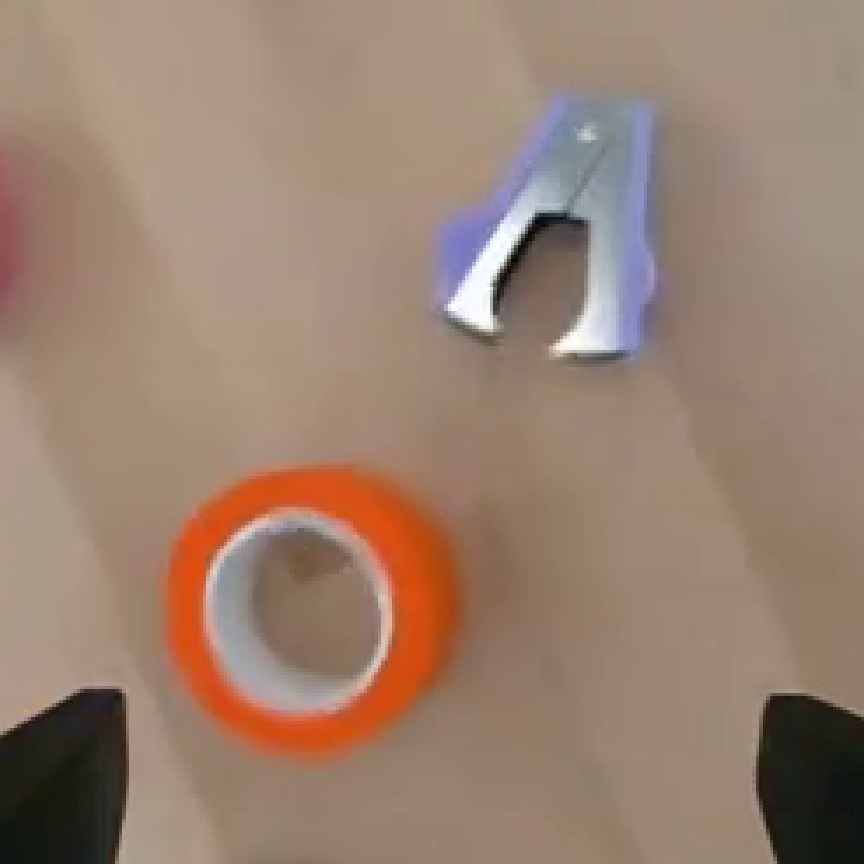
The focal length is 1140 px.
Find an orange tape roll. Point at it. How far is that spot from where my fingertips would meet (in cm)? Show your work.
Where the fingertips would meet: pixel (457, 743), depth ≈ 10.9 cm
Orange tape roll: pixel (302, 711), depth ≈ 24.2 cm
Ahead = object depth - fingertip depth = 24.2 - 10.9 = 13.3 cm
Right of the fingertips ≈ -2.0 cm
Down from the fingertips ≈ 1.6 cm
Total distance = sqrt(ahead^2 + right^2 + down^2) = sqrt(13.3^2 + (-2.0)^2 + 1.6^2) = 13.5 cm
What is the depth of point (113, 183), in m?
0.267
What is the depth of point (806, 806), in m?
0.098
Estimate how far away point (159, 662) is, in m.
0.275
